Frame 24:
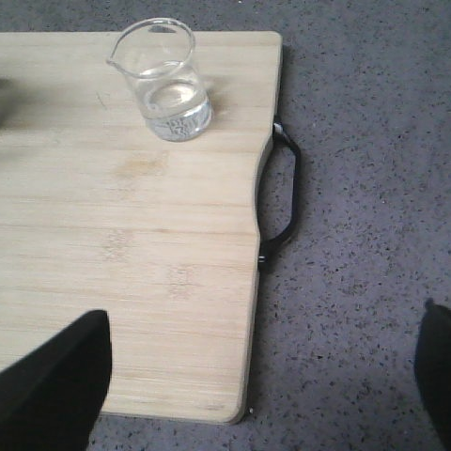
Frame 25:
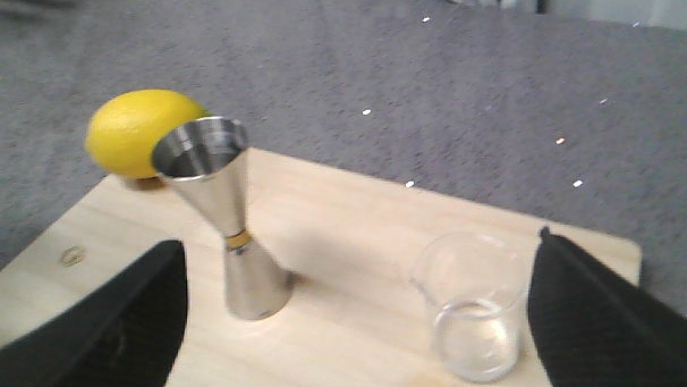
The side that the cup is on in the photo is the right.
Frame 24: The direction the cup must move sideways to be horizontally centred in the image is right.
